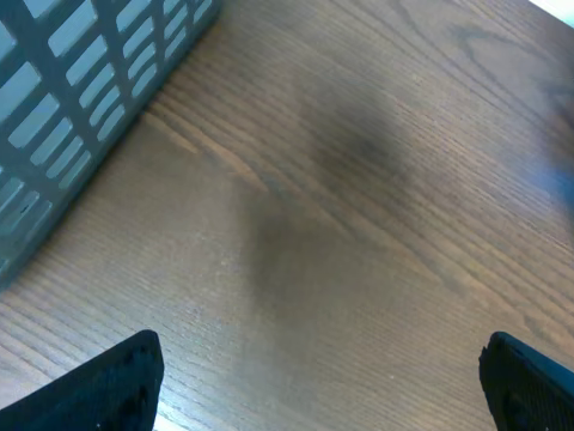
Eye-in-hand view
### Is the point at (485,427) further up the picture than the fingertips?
No.

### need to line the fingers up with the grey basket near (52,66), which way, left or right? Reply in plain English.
To grasp the grey basket near (52,66), the jaws have to slide left.

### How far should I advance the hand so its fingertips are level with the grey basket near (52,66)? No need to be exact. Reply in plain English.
The axial distance from the jaws to the grey basket near (52,66) is 4in.

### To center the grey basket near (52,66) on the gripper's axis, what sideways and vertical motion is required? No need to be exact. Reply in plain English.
The in-plane displacement from the gripper axis to the grey basket near (52,66) amounts to 4in left and 2in up.

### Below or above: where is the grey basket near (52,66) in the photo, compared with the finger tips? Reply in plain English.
The grey basket near (52,66) appears above the finger tips in the photo.

